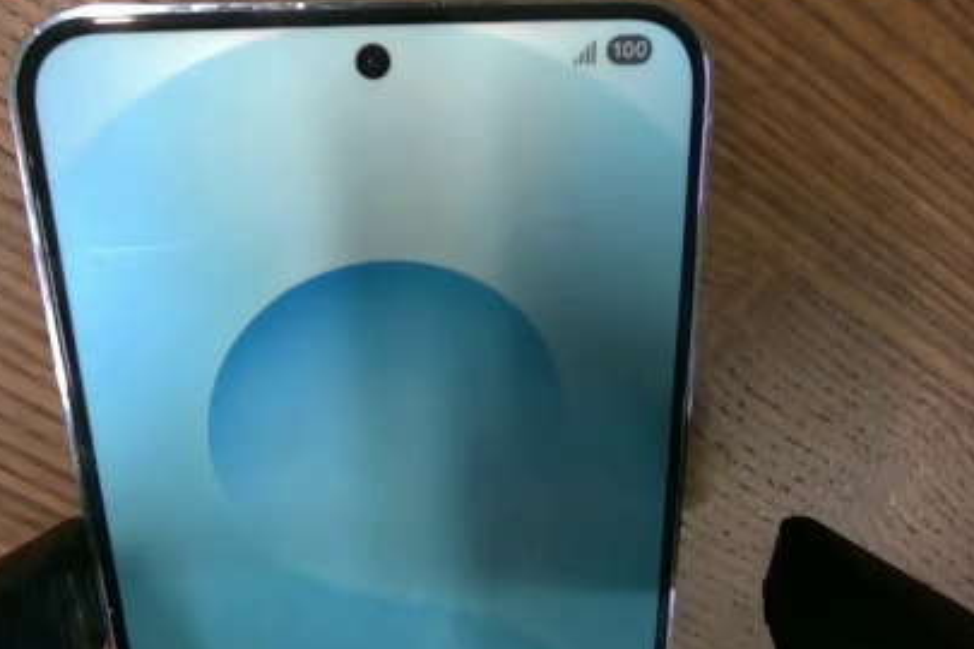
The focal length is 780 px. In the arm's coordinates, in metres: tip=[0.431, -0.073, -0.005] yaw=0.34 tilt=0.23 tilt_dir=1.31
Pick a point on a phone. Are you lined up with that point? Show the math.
Phone: pixel (366, 193)
Spot straight below the gripper: (438, 547)
Error right in the picture ≈ -0.007 m
Error up in the picture ≈ 0.045 m
Picture right, in the arm's axes = (cos(yaw), sin(yaw)) = (cos(0.34), sin(0.34)) = (0.943, 0.333)
Picture up, in the arm's axes = (-sin(yaw), cos(yaw)) = (-0.333, 0.943)
Move = error right × picture right + error up × picture up = -0.007 × (0.943, 0.333) + 0.045 × (-0.333, 0.943) = (-0.022, 0.040) m
New position = tip + move = (0.431, -0.073) + (-0.022, 0.040) = (0.409, -0.033) m
Length of the move = √((-0.022)² + 0.040²) = 0.046 m
Lined up (within 0.02 m)? 0.046 ≥ 0.02, so no
